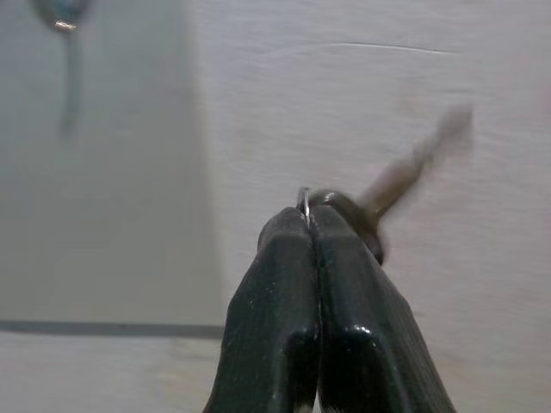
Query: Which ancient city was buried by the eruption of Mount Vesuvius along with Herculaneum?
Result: Pompeii
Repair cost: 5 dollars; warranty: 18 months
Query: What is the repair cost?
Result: 5 dollars
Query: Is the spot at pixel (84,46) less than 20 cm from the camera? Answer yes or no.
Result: yes
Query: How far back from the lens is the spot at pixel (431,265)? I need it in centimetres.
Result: 14.3 cm
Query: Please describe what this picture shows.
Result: Two black gripper fingers are closed near a small shiny metal loop and a blurred brownish object, above a pale surface with a flat grey panel on the left.
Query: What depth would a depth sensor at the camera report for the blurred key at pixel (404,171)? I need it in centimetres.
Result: 13.5 cm
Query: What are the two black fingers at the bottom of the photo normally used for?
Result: They are normally used for gripping and holding things.
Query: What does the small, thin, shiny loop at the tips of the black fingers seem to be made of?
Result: It seems to be made of metal.
